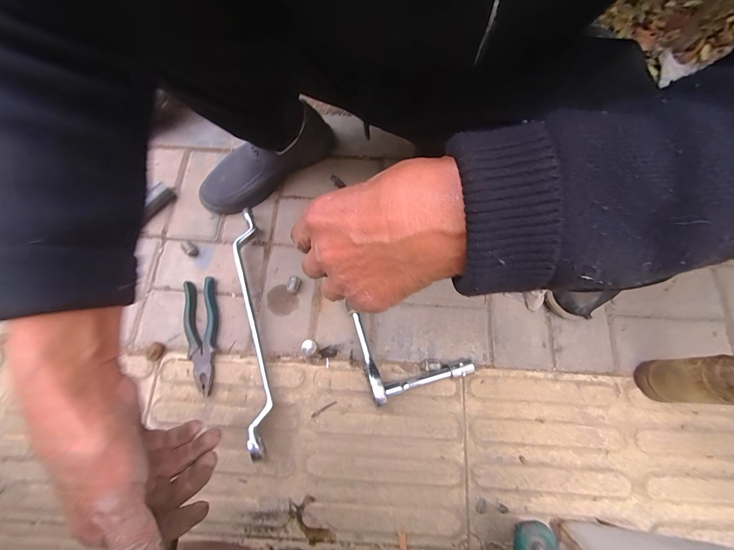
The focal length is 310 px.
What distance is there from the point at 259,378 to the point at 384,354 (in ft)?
0.682

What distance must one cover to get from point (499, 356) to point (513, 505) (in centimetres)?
21.2

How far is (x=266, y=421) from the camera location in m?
0.480

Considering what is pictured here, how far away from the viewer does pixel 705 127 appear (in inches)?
4.75

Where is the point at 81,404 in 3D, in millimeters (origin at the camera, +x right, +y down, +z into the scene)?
(-166, 76, 180)

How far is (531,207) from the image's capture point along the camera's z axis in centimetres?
12.2

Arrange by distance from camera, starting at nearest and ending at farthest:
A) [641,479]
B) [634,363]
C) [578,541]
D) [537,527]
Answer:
[578,541] → [537,527] → [641,479] → [634,363]

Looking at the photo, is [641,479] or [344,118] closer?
[641,479]

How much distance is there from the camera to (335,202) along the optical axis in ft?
0.574

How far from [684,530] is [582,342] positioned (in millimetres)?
283

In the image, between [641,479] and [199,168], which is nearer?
[641,479]

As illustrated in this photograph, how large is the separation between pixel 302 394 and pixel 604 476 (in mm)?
469

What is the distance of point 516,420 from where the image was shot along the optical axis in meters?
0.484

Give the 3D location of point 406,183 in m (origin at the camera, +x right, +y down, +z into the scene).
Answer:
(0.019, -0.044, 0.148)

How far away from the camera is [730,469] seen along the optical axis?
18.40 inches

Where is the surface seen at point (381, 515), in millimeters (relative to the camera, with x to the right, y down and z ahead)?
(21, 348, 447)

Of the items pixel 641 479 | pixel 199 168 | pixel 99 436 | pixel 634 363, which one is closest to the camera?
pixel 99 436

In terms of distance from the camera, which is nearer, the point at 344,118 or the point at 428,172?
the point at 428,172

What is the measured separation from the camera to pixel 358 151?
632 millimetres

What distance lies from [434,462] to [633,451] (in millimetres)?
303

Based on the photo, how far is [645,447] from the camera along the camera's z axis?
474 mm

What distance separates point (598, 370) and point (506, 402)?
16.8 centimetres

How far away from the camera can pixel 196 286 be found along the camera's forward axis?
54.9 centimetres
